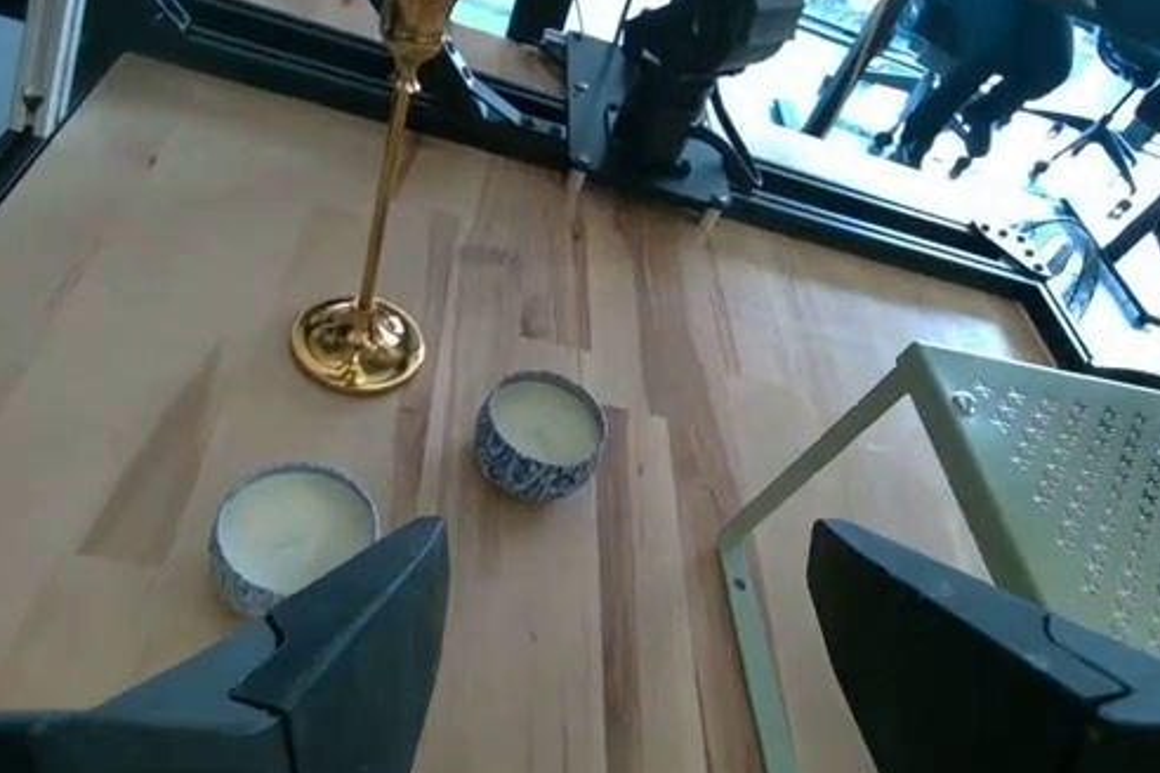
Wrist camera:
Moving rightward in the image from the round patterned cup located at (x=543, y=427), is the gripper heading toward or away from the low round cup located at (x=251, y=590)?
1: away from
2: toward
1: away from
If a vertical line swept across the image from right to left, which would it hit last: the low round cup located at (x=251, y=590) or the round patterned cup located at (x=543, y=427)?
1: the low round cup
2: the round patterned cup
1: the low round cup
